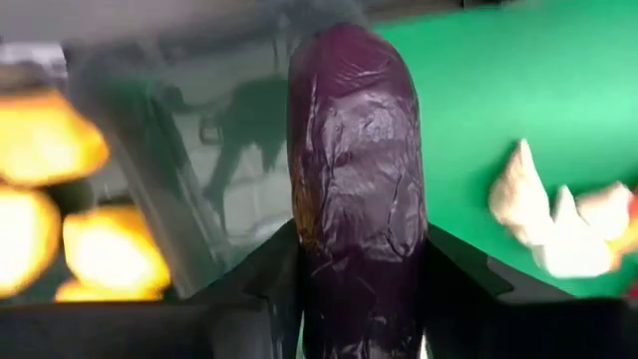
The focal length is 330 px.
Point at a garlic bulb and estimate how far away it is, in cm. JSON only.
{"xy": [603, 204], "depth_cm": 29.1}
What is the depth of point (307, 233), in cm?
8.6
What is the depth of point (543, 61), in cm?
26.3
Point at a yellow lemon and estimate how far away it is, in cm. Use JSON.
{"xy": [30, 213], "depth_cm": 18.8}
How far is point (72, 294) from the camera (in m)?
0.20
